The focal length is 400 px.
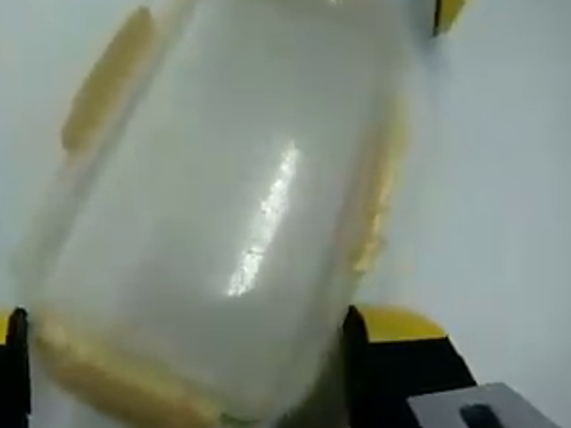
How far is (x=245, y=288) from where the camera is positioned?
0.136 metres

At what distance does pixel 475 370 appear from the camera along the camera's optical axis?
0.141 m

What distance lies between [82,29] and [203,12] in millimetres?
58

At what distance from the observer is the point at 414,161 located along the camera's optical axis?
15.9 cm

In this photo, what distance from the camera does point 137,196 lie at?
0.450ft

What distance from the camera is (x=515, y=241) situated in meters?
0.157

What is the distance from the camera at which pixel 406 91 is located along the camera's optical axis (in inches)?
6.58

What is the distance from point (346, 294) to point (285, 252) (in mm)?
27

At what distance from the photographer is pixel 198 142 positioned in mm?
146

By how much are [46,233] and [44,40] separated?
0.093 metres

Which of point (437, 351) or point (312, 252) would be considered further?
point (312, 252)

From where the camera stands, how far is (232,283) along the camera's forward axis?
0.444 ft

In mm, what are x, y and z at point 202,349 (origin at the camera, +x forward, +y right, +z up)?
(128, -25, -46)

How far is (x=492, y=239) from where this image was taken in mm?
156

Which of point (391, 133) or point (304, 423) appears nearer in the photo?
point (304, 423)

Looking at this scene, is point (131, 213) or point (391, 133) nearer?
point (131, 213)

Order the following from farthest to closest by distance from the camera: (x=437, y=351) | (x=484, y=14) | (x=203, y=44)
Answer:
(x=484, y=14) > (x=203, y=44) > (x=437, y=351)

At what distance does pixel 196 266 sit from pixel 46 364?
0.065m

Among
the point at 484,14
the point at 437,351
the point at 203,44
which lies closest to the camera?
the point at 437,351

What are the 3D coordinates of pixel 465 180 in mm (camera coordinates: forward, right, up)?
(160, 78, 10)

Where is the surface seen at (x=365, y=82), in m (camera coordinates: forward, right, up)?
(0.164, 0.036, 0.054)

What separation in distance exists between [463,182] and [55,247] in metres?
0.162

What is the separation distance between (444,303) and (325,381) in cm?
5.3
